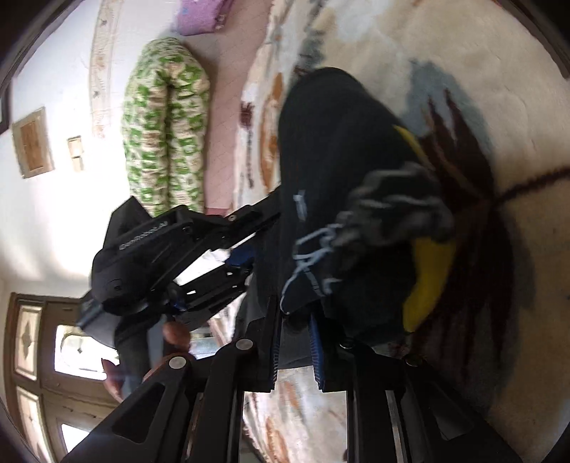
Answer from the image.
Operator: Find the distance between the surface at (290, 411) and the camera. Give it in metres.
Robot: About 0.227 m from the camera.
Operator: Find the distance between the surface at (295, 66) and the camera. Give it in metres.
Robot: About 0.174 m from the camera.
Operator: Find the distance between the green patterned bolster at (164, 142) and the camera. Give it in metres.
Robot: About 0.363 m from the camera.
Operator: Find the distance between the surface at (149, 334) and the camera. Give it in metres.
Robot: About 0.111 m from the camera.
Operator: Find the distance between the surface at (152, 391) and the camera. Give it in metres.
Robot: About 0.049 m from the camera.
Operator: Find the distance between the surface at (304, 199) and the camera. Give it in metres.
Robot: About 0.079 m from the camera.
